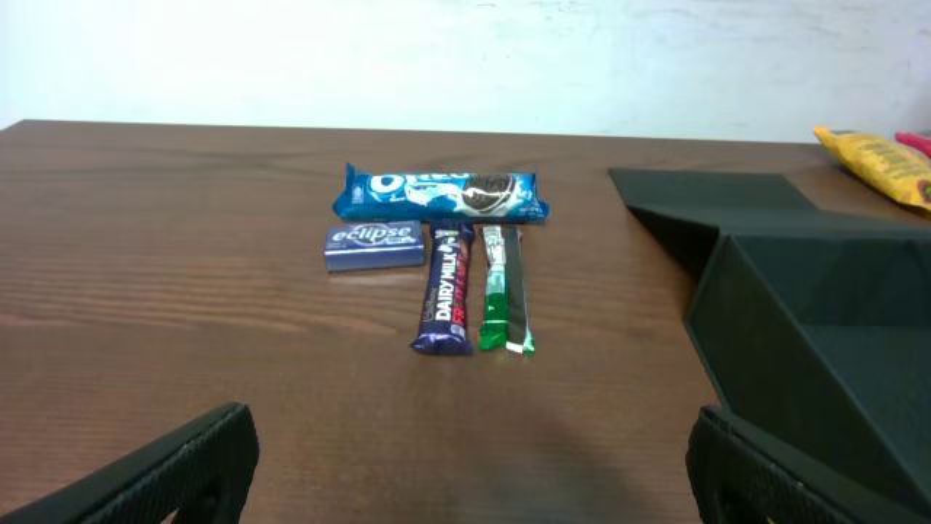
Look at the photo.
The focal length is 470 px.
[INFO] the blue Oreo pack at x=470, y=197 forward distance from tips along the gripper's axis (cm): 32.2
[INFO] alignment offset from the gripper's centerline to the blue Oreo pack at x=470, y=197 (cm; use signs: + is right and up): [0.1, -5.7]
